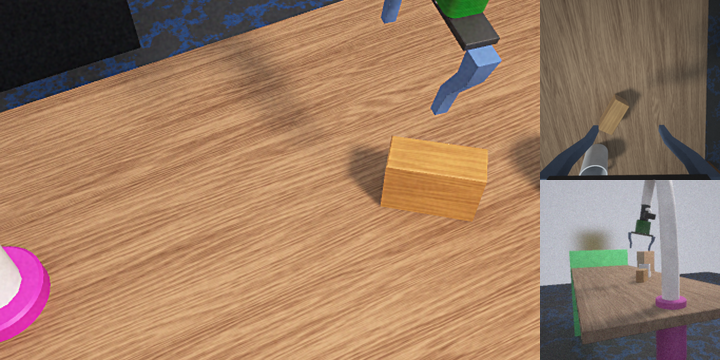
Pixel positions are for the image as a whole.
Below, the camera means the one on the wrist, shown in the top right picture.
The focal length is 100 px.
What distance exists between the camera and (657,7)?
284 millimetres

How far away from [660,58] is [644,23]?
4.27 inches

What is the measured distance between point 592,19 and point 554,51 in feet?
0.406

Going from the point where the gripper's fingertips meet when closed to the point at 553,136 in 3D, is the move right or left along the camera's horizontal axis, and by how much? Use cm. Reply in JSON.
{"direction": "left", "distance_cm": 21.8}

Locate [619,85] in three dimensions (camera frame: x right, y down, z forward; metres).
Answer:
(-0.031, -0.014, 0.300)

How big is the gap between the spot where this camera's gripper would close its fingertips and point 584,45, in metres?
0.239

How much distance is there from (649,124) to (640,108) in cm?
6.6

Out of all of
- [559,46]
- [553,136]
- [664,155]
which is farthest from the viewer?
[664,155]

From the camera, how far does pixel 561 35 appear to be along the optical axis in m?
0.251

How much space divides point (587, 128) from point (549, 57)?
0.218 m

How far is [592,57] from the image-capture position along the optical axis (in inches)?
10.75

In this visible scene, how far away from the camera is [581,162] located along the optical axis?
0.319m

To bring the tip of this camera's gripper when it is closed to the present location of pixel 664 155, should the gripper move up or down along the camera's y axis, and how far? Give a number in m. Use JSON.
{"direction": "down", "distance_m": 0.189}

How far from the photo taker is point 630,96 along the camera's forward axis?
0.313 m

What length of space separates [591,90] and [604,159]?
0.193m

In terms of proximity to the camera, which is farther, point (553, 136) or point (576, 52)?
point (553, 136)

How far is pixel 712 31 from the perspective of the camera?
113.6 centimetres

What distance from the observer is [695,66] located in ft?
1.116

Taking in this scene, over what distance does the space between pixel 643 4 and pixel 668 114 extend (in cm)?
34.3

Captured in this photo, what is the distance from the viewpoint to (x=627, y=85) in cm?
30.5

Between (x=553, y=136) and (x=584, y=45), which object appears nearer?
(x=584, y=45)

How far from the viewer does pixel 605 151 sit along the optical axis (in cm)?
30.4

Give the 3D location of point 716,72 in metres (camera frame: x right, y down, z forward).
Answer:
(1.063, -0.220, 1.239)

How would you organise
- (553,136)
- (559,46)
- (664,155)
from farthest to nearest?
(664,155)
(553,136)
(559,46)

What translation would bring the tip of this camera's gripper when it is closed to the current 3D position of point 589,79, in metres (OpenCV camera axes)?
(-0.113, -0.086, 0.134)

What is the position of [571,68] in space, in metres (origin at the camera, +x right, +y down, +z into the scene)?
(-0.157, -0.057, 0.267)
